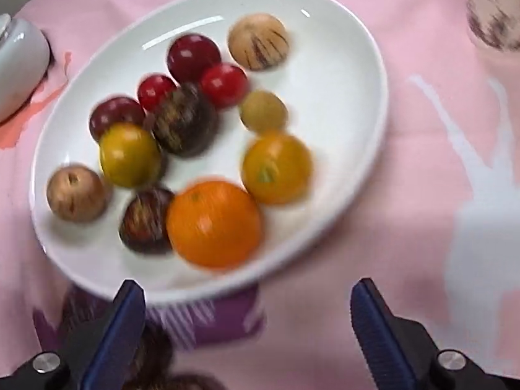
Sorting the paper cup and the dark chestnut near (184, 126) by pixel row counted from the top, largest first, which ends up first in the list: the dark chestnut or the paper cup?
the dark chestnut
When passing the dark chestnut over to the paper cup, does the object travel leftward in the photo?
no
Reading the picture as a north-up map, is the dark chestnut further north than the paper cup?
no
Which side of the paper cup, left or right as the camera sees it, would you poke so that it slides closer to the dark chestnut?
right
